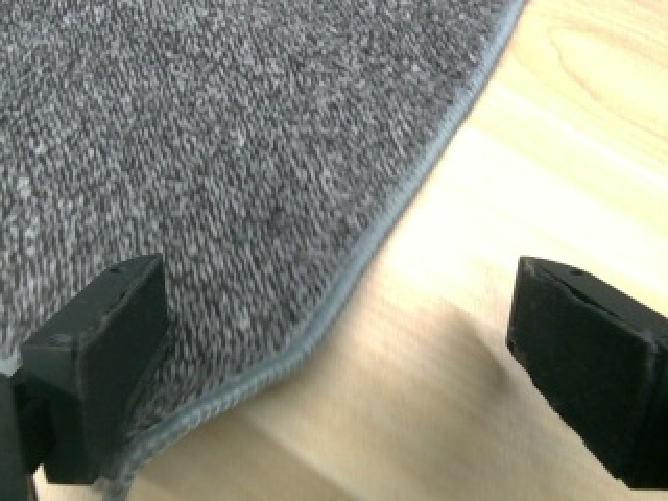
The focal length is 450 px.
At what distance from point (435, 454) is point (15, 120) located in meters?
0.14

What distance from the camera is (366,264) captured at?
11.6 cm

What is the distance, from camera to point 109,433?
0.220 ft

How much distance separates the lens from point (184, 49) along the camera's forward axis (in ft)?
0.44

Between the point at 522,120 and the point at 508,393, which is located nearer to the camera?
the point at 508,393

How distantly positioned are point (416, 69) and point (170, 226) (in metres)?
0.09

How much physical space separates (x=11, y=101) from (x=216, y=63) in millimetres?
58

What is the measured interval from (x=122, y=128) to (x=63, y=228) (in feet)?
0.11

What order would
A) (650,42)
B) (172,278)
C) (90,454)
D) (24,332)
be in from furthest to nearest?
(650,42), (172,278), (24,332), (90,454)

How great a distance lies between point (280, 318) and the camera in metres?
0.11

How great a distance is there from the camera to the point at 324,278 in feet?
0.37

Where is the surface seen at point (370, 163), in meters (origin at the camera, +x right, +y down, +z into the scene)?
(0.010, -0.024, 0.126)

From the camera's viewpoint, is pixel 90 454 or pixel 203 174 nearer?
pixel 90 454

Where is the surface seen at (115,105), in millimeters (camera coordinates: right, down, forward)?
(-62, -41, 123)

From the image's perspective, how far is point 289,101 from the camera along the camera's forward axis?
0.13m

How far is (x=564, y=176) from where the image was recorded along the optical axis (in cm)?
13.3

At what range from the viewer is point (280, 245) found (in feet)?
0.37

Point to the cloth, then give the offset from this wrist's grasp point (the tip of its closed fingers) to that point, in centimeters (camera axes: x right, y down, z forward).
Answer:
[170, 147], offset (-4.4, -3.7, 0.7)

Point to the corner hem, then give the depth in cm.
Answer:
[305, 345], 10.5 cm
